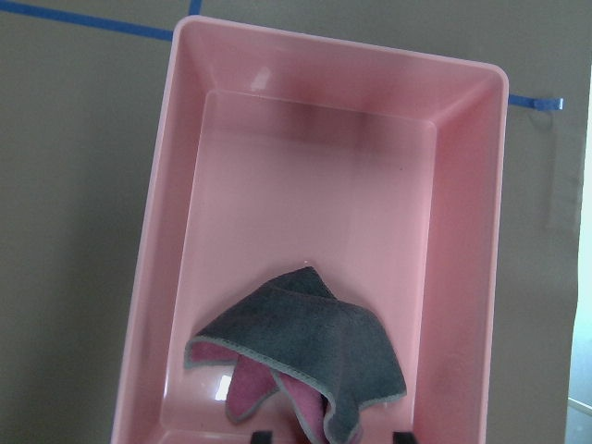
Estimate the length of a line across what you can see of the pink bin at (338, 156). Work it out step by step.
Actual size ≈ 24.6 cm
Opposite edges: (143, 228), (494, 278)
Size in the image = √((494 - 143)² + (278 - 228)²) = 355 px
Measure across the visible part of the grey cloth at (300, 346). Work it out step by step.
Actual size ≈ 13.1 cm
Opposite edges: (240, 301), (374, 402)
Size in the image = √((374 - 240)² + (402 - 301)²) = 168 px
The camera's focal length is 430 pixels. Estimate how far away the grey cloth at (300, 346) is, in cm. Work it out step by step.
Distance = focal length · actual size / size in the image = 430 · 13.1 / 168 = 33.5 cm
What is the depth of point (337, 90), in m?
0.376
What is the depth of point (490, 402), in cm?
39.5
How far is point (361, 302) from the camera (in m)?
0.392
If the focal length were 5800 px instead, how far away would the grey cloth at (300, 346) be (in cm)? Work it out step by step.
Distance = focal length · actual size / size in the image = 5800 · 13.1 / 168 = 452.3 cm
